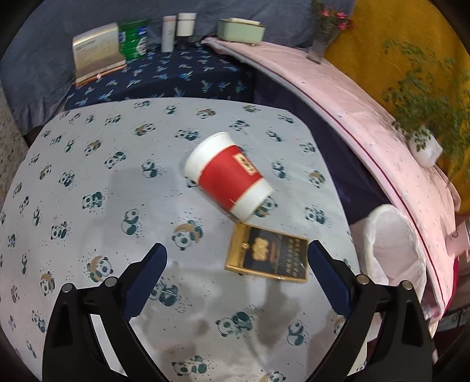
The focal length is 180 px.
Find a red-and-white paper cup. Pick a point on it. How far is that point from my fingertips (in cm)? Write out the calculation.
Where the fingertips would meet: at (235, 237), depth ≈ 13.1 cm
Red-and-white paper cup: at (228, 182), depth ≈ 18.5 cm
Ahead = object depth - fingertip depth = 18.5 - 13.1 = 5.4 cm
Right of the fingertips ≈ -0.7 cm
Down from the fingertips ≈ -4.3 cm
Straight-line distance = √(ahead² + right² + down²) = √(5.4² + (-0.7)² + (-4.3)²) = 6.9 cm
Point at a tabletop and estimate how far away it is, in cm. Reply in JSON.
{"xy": [87, 176], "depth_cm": 20.1}
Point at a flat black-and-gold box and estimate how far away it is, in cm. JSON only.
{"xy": [268, 256], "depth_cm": 18.1}
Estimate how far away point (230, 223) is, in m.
0.209
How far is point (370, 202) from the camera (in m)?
0.459
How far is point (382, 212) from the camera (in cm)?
26.0
